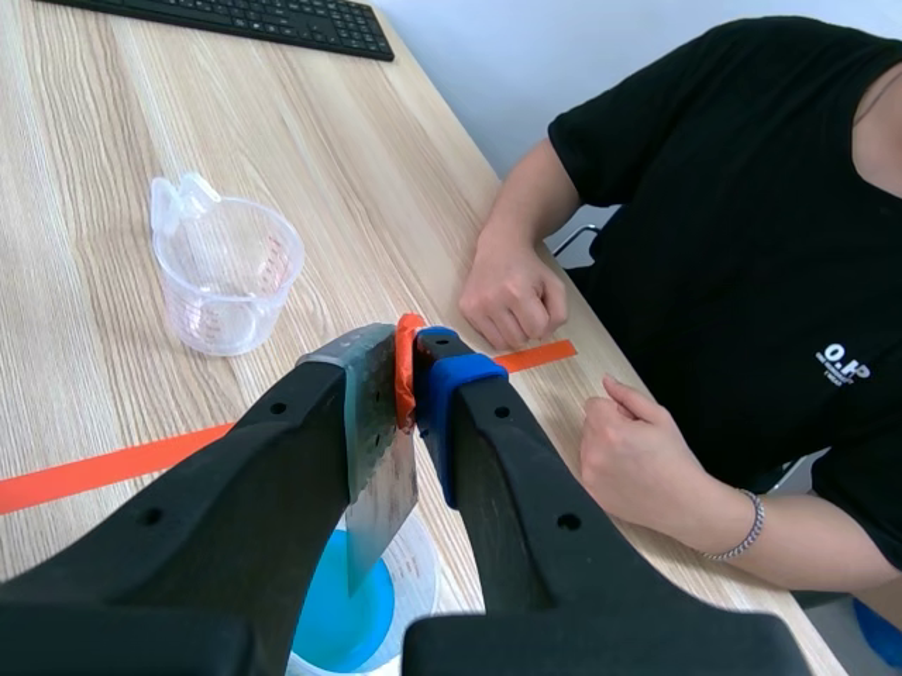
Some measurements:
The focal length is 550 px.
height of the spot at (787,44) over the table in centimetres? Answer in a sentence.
It's 29.3 cm up.
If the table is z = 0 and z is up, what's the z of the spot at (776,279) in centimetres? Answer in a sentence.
It's 16.3 cm up.
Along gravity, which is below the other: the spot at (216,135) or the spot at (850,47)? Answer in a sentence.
The spot at (216,135) is lower.
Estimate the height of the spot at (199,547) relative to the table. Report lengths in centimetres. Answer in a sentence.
Its height is 30.4 cm.
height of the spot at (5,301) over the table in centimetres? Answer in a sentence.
Its height is 0.0 cm.
